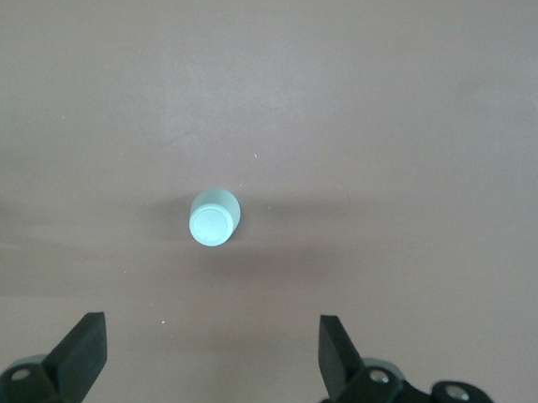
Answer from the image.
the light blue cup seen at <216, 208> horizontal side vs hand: Left
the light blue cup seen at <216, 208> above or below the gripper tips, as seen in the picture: Above
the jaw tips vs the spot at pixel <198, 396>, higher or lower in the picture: Higher
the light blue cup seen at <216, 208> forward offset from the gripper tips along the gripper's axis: 0.300m
